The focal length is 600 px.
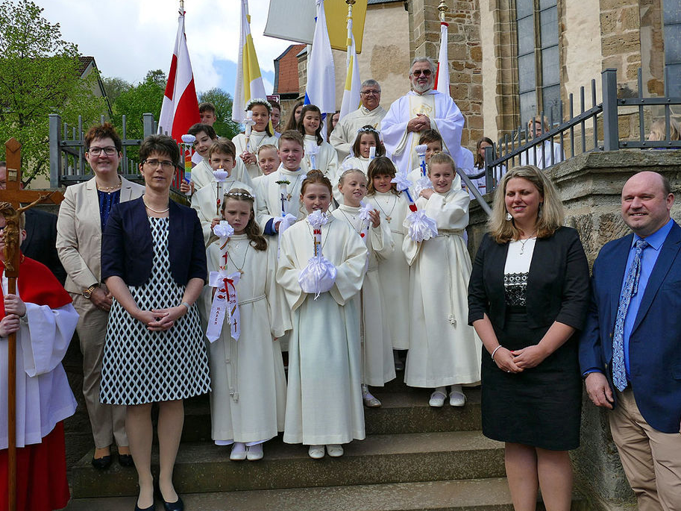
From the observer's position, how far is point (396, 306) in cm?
505

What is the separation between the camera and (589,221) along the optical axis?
149 inches

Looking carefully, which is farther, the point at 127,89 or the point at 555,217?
the point at 127,89

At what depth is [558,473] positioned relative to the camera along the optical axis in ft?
11.2

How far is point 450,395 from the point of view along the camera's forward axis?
466cm

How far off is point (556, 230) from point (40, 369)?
3069mm

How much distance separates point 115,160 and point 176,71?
400cm

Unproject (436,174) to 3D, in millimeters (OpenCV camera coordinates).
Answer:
(788, -667, 4901)

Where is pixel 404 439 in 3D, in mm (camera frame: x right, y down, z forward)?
(477, 1364, 4447)

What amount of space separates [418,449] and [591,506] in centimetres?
115

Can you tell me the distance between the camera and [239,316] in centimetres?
415

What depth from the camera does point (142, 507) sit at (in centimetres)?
363

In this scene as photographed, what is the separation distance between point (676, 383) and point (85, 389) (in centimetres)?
358

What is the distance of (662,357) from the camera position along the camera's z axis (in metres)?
3.00

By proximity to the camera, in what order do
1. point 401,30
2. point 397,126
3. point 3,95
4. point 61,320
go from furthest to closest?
point 3,95
point 401,30
point 397,126
point 61,320

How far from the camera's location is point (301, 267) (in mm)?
4289

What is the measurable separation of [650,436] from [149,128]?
5.20 m

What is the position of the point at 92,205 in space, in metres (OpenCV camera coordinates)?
(-1.72, -0.35, 4.16)

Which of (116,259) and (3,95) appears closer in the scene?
(116,259)

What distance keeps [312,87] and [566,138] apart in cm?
381

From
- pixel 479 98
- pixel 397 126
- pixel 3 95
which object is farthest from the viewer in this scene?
pixel 3 95

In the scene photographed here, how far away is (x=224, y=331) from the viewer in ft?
13.6

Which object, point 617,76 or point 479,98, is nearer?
point 617,76
